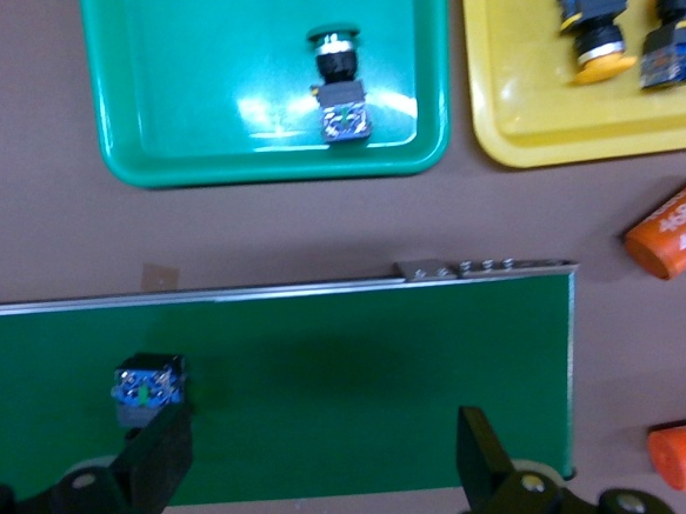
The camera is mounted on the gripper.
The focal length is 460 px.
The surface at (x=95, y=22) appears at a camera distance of 32 cm.
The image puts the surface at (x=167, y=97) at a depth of 35 cm.
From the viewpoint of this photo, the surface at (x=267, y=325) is 30 cm away.
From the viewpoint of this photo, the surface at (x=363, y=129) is 32 cm away.
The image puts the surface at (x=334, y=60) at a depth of 31 cm.
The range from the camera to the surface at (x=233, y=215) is 36 cm.
